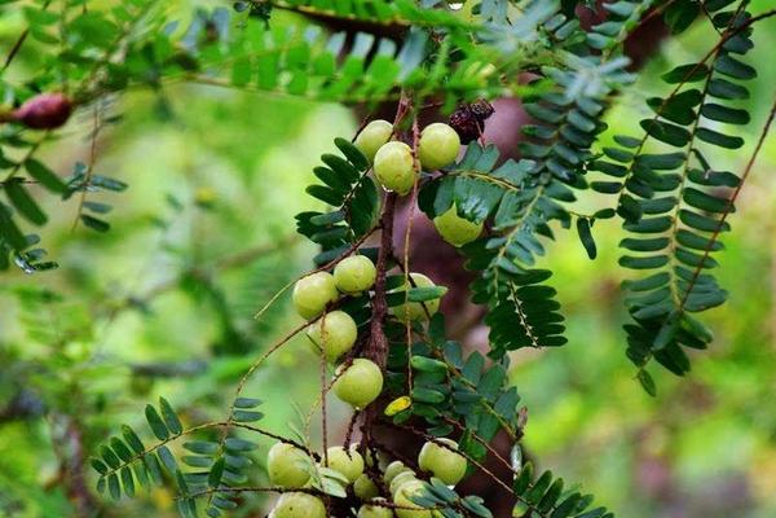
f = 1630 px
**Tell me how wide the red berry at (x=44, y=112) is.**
1.4 centimeters

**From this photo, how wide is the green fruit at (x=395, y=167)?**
2.3 centimeters

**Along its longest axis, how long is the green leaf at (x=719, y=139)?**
2.1 centimeters

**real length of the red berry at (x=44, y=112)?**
2.3 centimeters

